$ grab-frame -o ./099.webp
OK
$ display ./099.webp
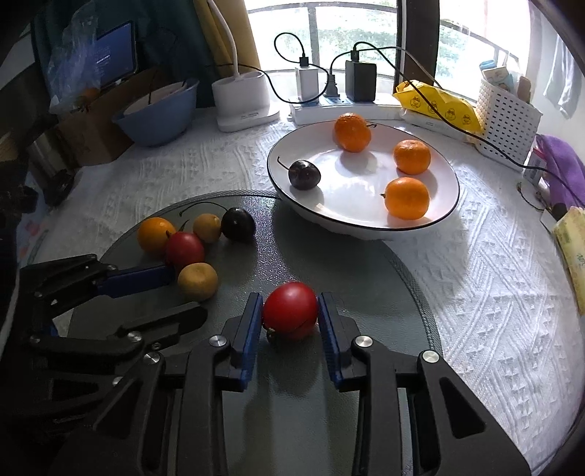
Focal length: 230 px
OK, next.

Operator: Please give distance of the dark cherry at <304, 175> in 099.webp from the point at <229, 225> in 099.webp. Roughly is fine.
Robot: About 75 mm.
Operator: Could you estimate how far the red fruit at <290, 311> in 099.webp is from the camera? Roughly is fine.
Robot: That's 108 mm.
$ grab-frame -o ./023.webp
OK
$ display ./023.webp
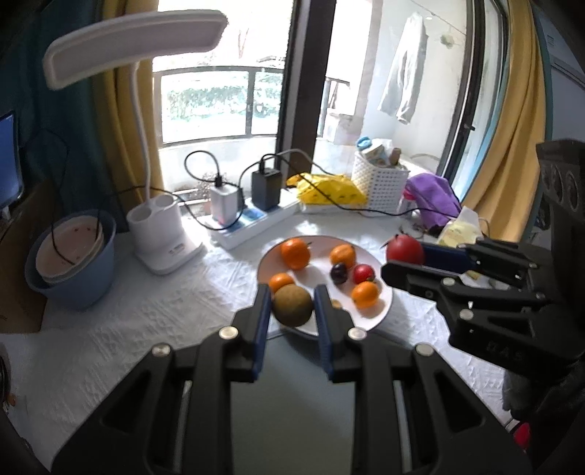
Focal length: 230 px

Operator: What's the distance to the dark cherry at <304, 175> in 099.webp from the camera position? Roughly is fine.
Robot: Looks like 183 mm.
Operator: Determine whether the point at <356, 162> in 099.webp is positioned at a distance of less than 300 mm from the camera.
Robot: Yes
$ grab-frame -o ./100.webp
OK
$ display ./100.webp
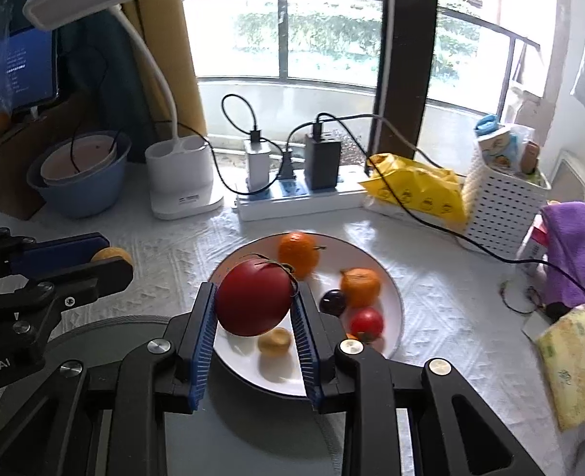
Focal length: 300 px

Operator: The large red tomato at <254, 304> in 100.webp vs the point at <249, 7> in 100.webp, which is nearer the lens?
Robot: The large red tomato at <254, 304> in 100.webp, I think.
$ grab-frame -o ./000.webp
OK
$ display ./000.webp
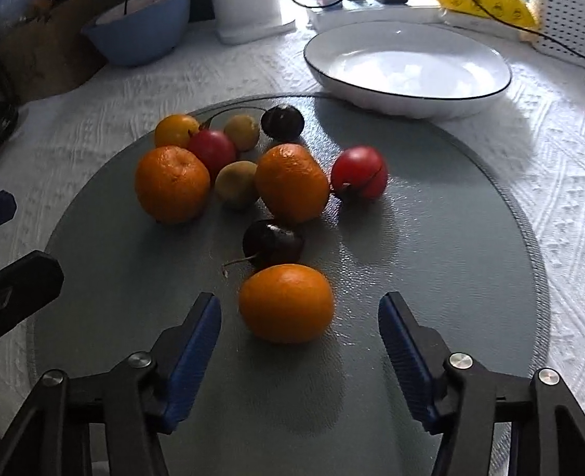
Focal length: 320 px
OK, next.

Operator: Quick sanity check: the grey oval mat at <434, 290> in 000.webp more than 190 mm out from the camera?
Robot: No
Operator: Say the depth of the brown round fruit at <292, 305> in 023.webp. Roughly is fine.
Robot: 113 mm or so.
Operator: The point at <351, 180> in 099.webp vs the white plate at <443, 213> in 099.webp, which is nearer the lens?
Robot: The white plate at <443, 213> in 099.webp is nearer the lens.
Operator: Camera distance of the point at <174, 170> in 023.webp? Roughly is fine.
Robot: Approximately 439 mm.
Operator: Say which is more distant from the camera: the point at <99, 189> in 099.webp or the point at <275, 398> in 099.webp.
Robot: That's the point at <99, 189> in 099.webp.
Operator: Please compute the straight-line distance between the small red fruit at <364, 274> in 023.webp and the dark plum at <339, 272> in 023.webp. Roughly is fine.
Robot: Somewhere around 34 mm.
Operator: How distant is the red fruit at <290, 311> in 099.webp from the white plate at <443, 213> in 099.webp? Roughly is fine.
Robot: That's roughly 127 mm.
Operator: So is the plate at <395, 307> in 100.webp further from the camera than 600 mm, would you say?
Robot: No
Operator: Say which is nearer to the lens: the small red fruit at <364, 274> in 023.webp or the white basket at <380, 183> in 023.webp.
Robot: The small red fruit is closer.
